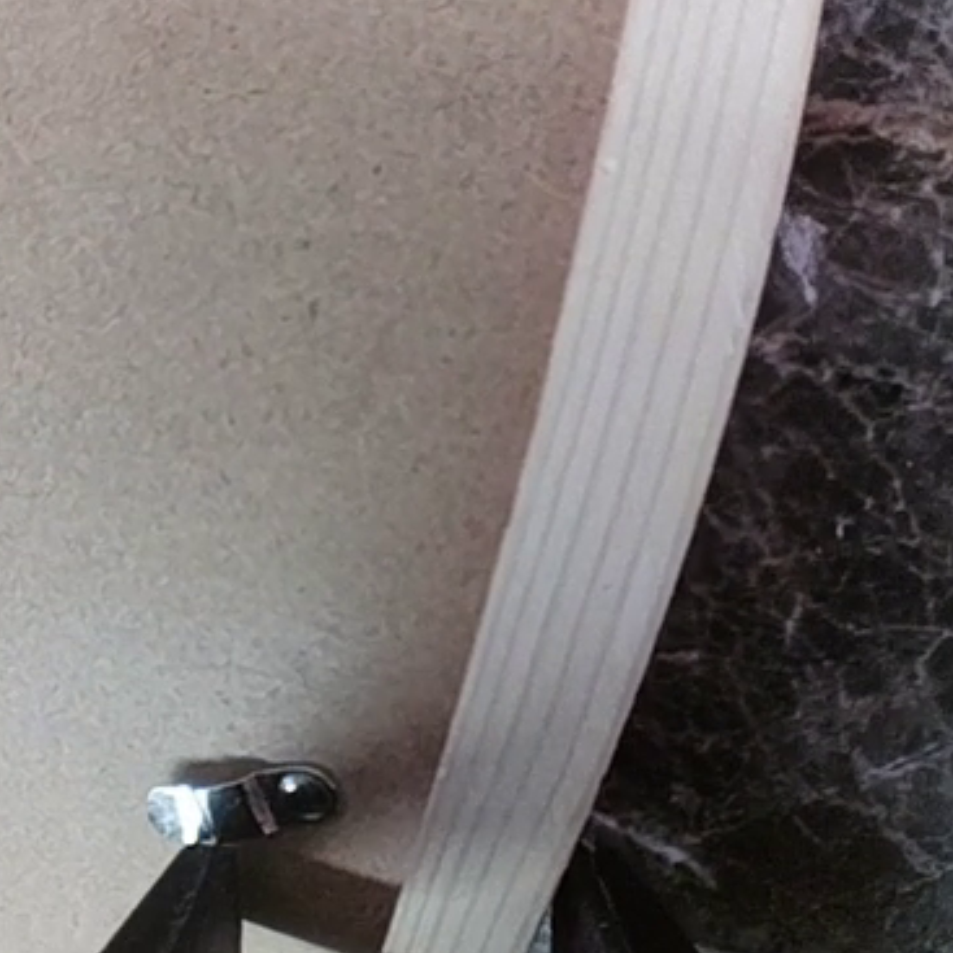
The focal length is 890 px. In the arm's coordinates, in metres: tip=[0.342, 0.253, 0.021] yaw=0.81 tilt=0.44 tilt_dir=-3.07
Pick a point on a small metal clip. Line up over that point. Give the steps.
Small metal clip: pixel (271, 801)
Spot straight below the gripper: (398, 884)
Gap right in the image ≈ -0.015 m
Gap up in the image ≈ 0.007 m
Image right, in the arm's axes = (cos(yaw), sin(yaw)) = (cos(0.81), sin(0.81)) = (0.689, 0.724)
Image up, in the arm's axes = (-sin(yaw), cos(yaw)) = (-0.724, 0.689)
Move = gap right · image right + gap up · image up = -0.015 · (0.689, 0.724) + 0.007 · (-0.724, 0.689) = (-0.015, -0.006) m
Goal = tip + move = (0.342, 0.253) + (-0.015, -0.006) = (0.327, 0.247) m
Distance to move = √((-0.015)² + (-0.006)²) = 0.016 m
Lined up to begin with (within 0.02 m)? 0.016 < 0.02, so yes
